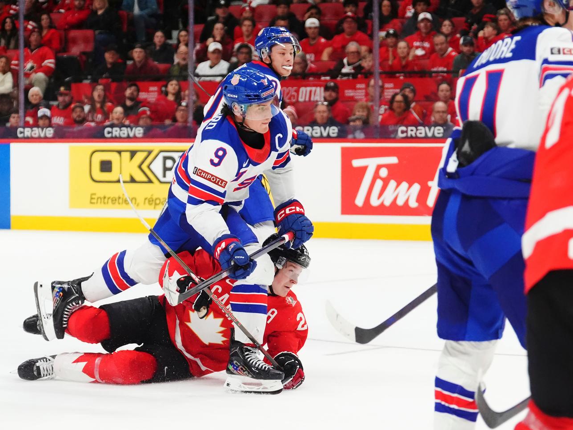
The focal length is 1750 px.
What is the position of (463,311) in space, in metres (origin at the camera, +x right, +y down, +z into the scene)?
(0.36, 0.20, 3.57)

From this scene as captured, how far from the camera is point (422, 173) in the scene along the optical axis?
14.0m

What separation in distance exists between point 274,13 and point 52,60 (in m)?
2.16

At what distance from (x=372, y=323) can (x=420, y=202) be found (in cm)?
624

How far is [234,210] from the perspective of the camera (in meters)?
6.18

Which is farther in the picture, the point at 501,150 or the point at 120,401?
the point at 120,401

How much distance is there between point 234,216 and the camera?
6128mm

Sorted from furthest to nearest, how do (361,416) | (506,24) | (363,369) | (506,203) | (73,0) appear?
(73,0), (506,24), (363,369), (361,416), (506,203)

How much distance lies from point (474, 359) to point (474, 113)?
1.68 feet

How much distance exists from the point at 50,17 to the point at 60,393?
40.0ft

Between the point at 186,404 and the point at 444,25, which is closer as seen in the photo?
the point at 186,404

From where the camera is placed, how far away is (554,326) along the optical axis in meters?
2.46

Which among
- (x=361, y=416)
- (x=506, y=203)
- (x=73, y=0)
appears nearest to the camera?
(x=506, y=203)

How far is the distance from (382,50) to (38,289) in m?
8.02

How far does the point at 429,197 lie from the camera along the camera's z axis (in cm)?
1382

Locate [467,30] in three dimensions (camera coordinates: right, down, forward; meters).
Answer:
(1.42, -1.44, 13.70)

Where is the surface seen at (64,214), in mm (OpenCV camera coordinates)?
(-2043, -8, 16057)

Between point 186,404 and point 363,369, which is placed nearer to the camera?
point 186,404

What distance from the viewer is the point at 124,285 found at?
621 cm

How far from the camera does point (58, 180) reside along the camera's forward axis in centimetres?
1607

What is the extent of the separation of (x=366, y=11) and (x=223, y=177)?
30.3 feet

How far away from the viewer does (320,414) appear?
500cm

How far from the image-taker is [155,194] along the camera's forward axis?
1543 cm
